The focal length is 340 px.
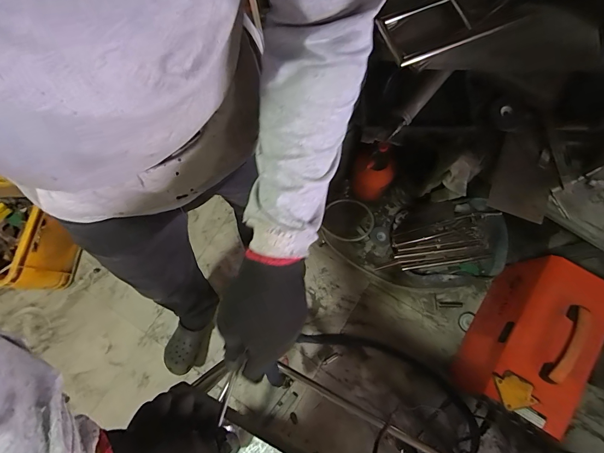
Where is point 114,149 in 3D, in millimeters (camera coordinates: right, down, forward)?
(-150, -62, 278)

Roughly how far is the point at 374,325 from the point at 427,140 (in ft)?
2.297

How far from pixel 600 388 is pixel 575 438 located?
7.73 inches

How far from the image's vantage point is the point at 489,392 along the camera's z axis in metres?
0.849

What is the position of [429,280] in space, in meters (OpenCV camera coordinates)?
(0.428, 0.181, 1.120)

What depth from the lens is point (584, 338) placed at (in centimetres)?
83.4

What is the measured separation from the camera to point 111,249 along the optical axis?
539mm

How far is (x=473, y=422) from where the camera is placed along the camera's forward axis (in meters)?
1.049

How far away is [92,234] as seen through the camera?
0.504 metres

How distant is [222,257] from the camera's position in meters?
1.337

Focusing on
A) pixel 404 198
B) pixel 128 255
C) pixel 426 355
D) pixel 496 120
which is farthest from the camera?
pixel 404 198

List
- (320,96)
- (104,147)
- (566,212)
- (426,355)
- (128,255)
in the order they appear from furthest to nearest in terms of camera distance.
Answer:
(426,355)
(566,212)
(128,255)
(320,96)
(104,147)

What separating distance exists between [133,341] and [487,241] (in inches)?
52.48

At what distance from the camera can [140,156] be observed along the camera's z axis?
0.309 meters

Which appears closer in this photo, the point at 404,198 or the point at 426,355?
the point at 426,355

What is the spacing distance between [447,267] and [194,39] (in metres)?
1.036

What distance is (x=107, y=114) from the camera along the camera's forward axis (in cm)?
23.5

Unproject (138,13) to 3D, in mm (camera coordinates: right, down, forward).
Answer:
(-105, -136, 222)

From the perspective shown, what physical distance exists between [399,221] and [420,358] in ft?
1.625

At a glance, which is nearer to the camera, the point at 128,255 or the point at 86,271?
the point at 128,255

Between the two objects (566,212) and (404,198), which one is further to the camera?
(404,198)

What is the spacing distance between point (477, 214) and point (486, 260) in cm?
16.5

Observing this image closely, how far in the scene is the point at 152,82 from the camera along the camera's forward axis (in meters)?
0.258
